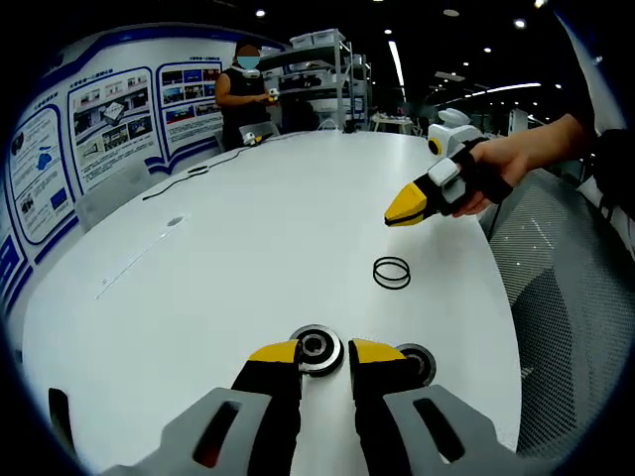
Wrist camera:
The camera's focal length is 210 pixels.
### Can you tell if the point at 198,135 is closer to the camera than the point at 184,92? (yes/no)
No.

### How far is the point at 346,286 from me, looking through this camera?
0.22 m.

### Distance from camera: which is greater, the point at 190,152 or the point at 451,150?
The point at 190,152.

### In terms of depth, which comes first from the camera: the point at 451,181 or the point at 170,171?
The point at 451,181.

